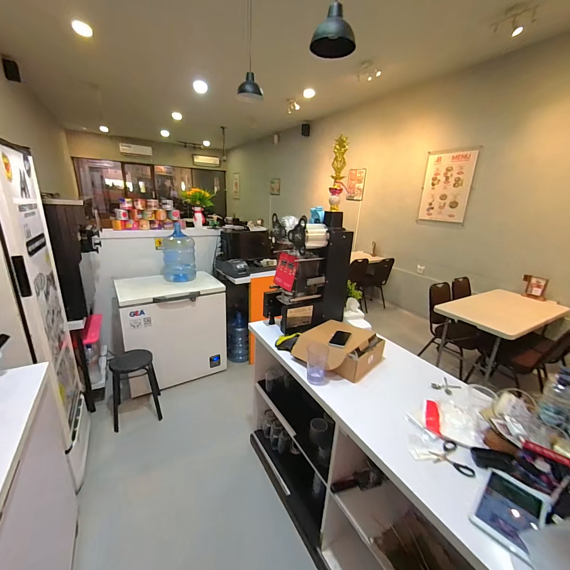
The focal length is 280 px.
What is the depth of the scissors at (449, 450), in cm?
80.6
